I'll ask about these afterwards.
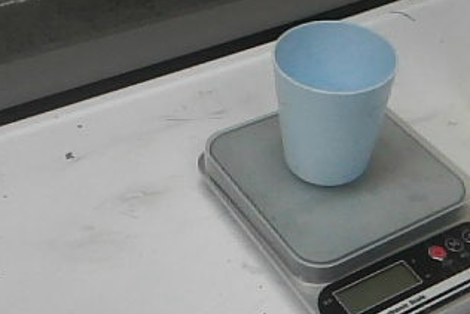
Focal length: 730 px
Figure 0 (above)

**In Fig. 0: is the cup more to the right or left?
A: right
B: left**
A

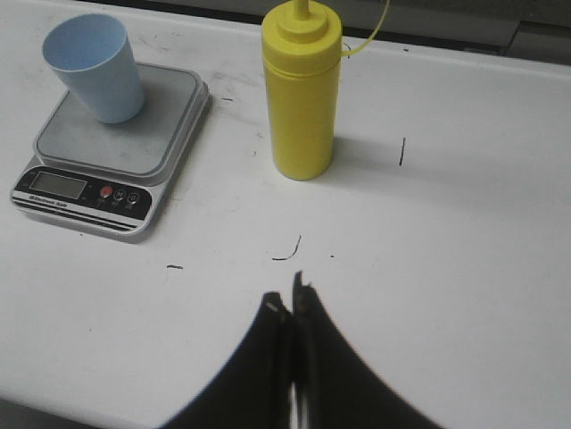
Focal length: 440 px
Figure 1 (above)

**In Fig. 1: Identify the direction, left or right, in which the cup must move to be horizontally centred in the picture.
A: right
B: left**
A

